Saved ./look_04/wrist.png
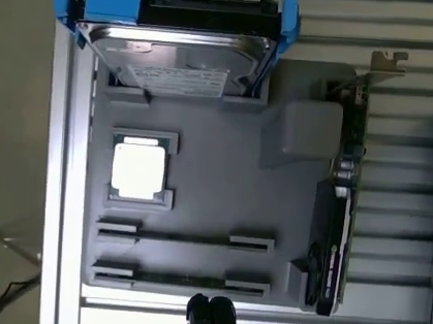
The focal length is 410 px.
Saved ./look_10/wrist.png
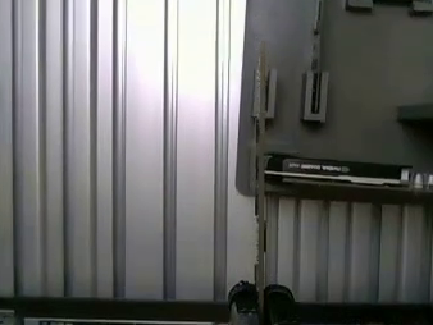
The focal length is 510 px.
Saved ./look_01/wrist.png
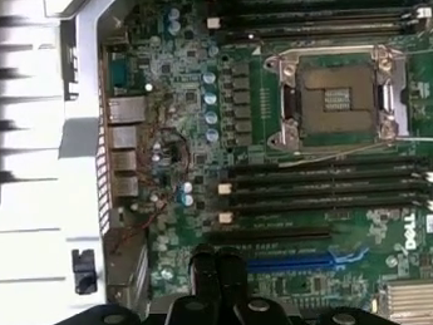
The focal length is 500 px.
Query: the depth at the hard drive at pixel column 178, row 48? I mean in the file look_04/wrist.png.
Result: 211 mm
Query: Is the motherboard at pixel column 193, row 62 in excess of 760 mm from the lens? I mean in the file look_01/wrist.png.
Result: No
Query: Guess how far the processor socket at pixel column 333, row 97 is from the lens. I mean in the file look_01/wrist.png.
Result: 363 mm
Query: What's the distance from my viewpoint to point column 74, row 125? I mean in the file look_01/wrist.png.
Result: 220 mm
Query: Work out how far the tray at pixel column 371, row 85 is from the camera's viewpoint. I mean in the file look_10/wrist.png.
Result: 367 mm
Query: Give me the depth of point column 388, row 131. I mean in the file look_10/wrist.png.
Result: 369 mm
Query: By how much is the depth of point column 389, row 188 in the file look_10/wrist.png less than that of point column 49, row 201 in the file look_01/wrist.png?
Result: 75 mm
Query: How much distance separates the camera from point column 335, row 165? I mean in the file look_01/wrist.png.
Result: 368 mm
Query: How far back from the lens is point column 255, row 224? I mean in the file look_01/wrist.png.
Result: 371 mm
